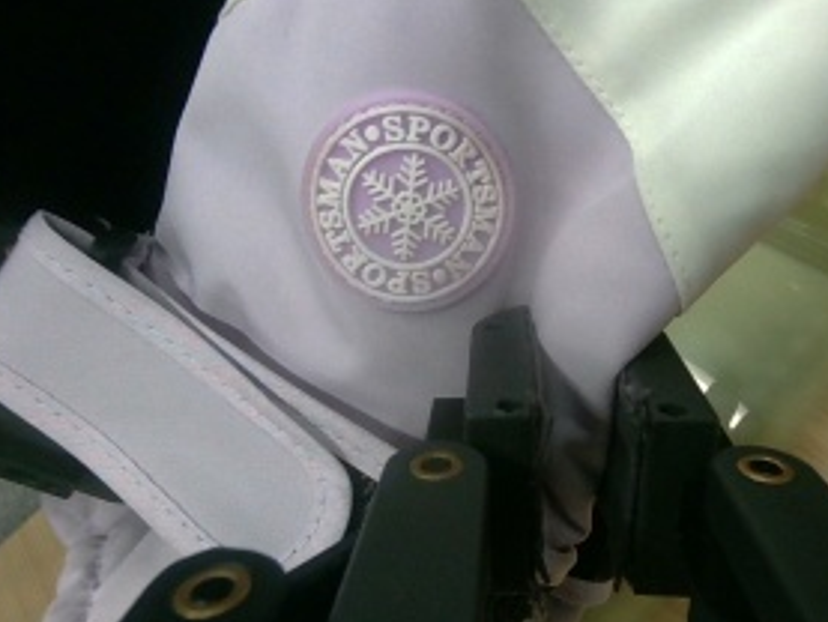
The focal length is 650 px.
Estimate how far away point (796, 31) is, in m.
0.081
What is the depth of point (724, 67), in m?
0.082
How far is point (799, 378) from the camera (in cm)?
19.3
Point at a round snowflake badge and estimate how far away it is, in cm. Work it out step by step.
Location: (408, 204)
Edge pixels: (342, 124), (471, 282)
Span in pixels = sqrt((471 - 342)**2 + (282 - 124)**2) = 204 px
Physical span ~ 2.7 cm
Distance from the camera = focal length * physical span / span in pixels = 650 * 2.7 / 204 = 8.6 cm
